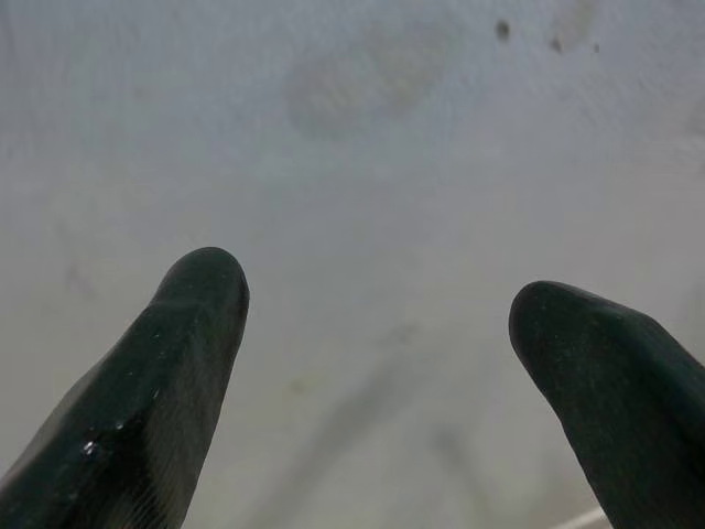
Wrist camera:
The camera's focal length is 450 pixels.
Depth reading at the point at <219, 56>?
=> 15.1 centimetres.
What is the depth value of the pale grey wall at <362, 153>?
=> 19.1 centimetres.
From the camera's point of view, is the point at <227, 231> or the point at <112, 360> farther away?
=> The point at <227, 231>.
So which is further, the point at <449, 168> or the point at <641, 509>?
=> The point at <449, 168>.
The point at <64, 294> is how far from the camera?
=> 17.6 centimetres.
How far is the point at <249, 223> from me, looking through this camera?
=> 18.9 centimetres.
